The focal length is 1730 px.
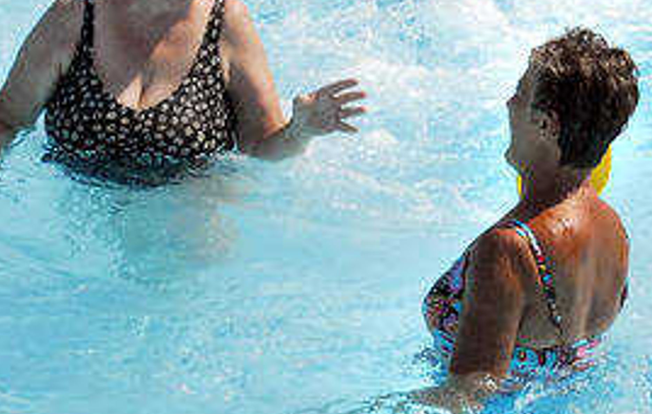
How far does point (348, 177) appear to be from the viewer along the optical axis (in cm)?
648

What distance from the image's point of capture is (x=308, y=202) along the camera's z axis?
6.16m

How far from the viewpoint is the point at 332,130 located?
15.7 ft

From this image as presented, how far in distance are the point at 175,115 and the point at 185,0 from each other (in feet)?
1.17

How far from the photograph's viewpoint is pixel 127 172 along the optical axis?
529 centimetres

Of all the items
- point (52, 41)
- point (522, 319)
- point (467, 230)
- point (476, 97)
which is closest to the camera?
point (522, 319)

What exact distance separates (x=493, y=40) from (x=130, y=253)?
2.95 m

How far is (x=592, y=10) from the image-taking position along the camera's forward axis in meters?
8.32

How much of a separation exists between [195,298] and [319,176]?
116 cm

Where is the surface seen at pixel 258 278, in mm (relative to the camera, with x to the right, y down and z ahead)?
(-216, 231, 5599)

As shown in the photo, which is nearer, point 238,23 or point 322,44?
point 238,23

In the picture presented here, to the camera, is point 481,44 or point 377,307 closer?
point 377,307

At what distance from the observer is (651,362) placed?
16.4 ft

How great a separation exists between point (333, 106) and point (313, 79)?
8.63ft

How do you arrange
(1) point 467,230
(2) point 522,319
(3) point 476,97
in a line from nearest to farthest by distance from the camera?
(2) point 522,319
(1) point 467,230
(3) point 476,97

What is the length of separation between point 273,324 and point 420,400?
5.41 ft

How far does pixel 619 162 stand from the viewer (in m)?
6.81

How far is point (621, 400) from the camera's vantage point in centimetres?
458

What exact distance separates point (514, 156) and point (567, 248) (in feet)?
0.73

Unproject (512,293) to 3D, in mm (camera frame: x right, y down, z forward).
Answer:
(381, 178, 3536)

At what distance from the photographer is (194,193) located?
211 inches

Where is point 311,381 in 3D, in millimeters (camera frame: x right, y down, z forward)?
(-41, 505, 5053)
